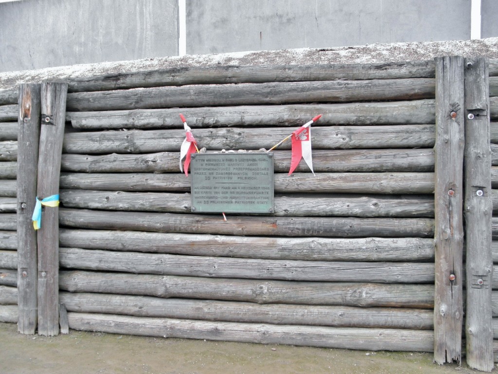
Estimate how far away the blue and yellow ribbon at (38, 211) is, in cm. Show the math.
Edges: (59, 195), (33, 226)
Actual span ~ 45.8 cm
Span in the image = sqrt((59 - 33)**2 + (226 - 195)**2) = 40 px
Focal length ~ 380 px
Depth = focal length * actual span / span in the image = 380 * 45.8 / 40 = 435.1 cm
